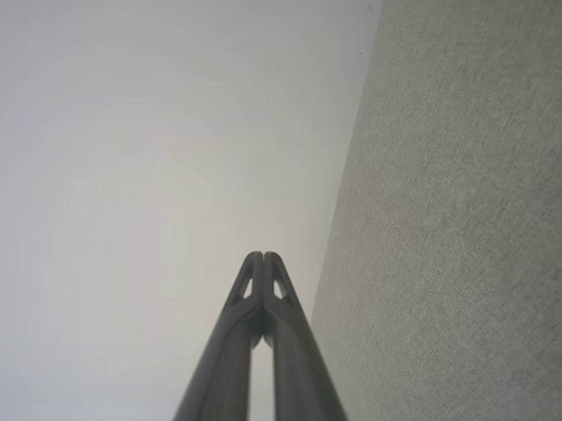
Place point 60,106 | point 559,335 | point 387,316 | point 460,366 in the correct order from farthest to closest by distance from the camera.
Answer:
point 60,106
point 387,316
point 460,366
point 559,335

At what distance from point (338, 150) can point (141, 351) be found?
70.5cm

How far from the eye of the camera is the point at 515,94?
14.3cm

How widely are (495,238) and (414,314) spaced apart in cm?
8.8

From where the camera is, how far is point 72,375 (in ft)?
2.443

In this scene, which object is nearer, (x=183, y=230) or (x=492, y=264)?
(x=492, y=264)

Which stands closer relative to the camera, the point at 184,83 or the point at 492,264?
the point at 492,264

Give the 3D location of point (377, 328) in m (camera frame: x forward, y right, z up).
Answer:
(0.270, 0.087, -0.107)

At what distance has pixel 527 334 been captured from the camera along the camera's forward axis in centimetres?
13.6

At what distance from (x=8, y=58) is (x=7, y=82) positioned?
0.129 ft

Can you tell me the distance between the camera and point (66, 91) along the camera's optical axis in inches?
18.38

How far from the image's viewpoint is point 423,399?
0.678 feet

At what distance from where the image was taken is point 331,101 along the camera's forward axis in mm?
539

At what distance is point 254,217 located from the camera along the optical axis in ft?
1.973

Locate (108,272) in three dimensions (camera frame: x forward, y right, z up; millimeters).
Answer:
(632, -386, -139)

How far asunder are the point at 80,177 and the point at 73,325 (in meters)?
0.402

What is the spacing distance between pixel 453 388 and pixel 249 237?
46.9 centimetres

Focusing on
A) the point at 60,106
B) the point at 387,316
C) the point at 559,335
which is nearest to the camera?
the point at 559,335

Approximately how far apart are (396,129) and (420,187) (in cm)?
6.3

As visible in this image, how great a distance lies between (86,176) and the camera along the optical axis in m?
0.535

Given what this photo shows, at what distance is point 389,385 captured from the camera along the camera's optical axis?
250 millimetres

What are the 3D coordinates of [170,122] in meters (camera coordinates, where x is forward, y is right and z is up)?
(0.521, -0.201, 0.160)

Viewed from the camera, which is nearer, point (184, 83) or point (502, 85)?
point (502, 85)
